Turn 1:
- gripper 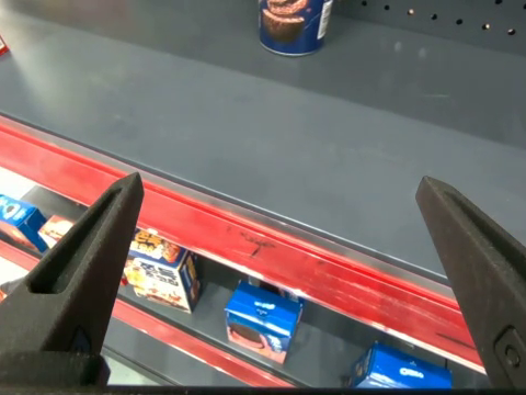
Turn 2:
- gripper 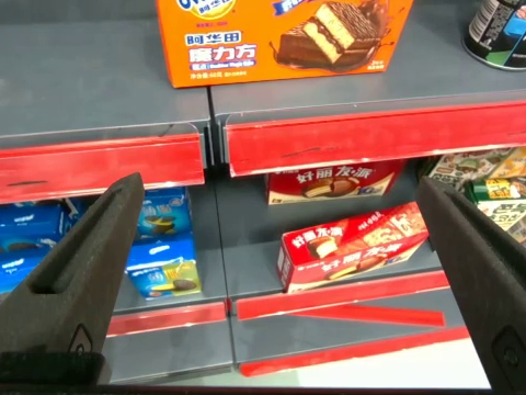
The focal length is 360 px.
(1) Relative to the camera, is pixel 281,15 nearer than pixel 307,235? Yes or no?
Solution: yes
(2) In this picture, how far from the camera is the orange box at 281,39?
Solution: The orange box at 281,39 sits about 10.8 inches away.
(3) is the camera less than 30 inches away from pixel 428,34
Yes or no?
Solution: yes
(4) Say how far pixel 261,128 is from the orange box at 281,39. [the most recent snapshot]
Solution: Best guess: 2.7 inches.
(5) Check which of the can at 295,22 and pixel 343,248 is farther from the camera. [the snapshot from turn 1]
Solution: The can at 295,22 is more distant.
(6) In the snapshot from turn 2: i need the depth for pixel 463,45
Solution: Roughly 13.1 inches from the viewpoint.
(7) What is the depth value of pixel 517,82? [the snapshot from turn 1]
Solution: Somewhere near 14.7 inches.
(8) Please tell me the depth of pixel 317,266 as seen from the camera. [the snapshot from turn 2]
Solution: 21.7 inches, roughly.
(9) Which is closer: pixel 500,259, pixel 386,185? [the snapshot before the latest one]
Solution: The nearer one is pixel 500,259.
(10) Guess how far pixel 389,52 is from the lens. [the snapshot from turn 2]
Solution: It's about 11.6 inches away.
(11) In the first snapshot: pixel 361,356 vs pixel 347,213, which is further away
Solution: Pixel 361,356 is the more distant one.
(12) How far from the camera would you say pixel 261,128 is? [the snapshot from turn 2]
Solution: 11.3 inches, roughly.
